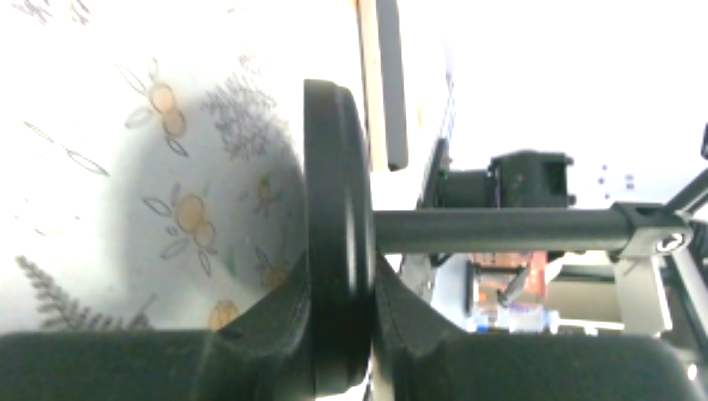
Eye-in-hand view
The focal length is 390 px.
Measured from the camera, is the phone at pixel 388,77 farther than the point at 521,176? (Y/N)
N
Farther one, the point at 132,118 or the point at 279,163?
point at 279,163
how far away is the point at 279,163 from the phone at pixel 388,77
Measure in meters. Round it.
0.16
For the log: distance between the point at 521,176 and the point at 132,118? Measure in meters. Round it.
0.42
